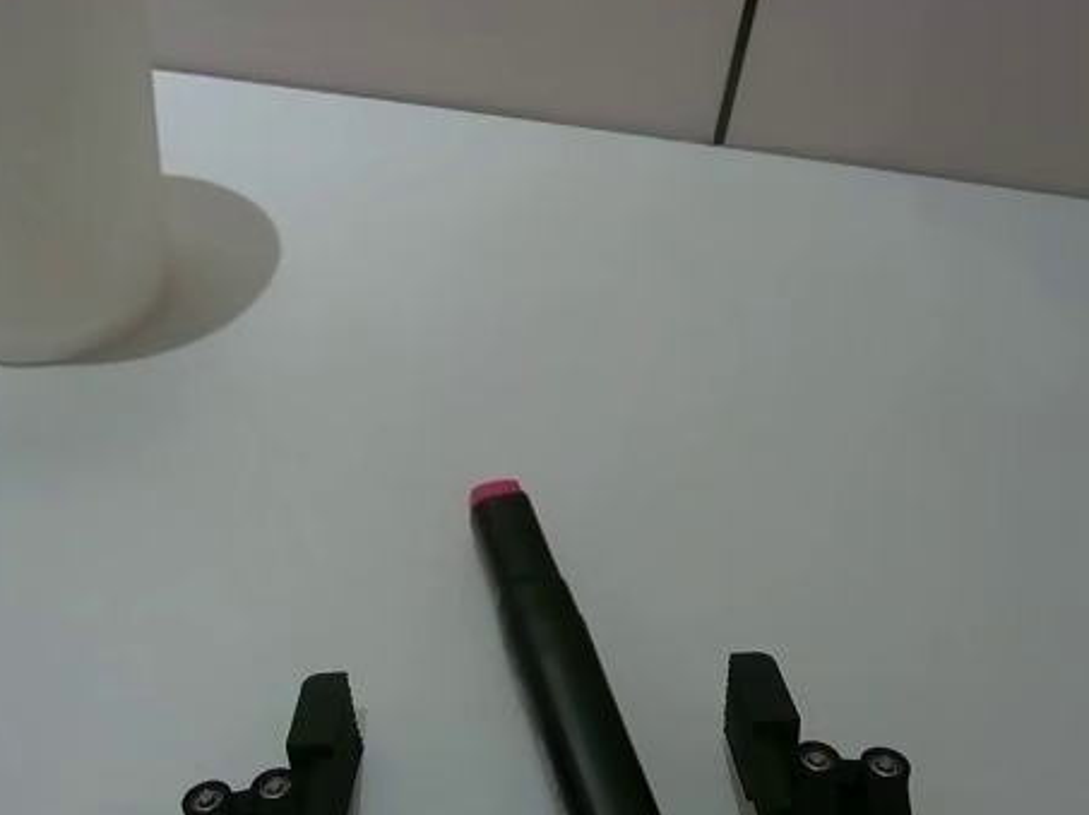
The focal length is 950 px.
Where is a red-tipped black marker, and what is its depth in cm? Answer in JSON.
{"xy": [609, 804], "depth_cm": 16.2}
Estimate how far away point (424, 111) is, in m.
0.358
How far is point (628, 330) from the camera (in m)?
0.279
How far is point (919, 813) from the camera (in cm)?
18.6
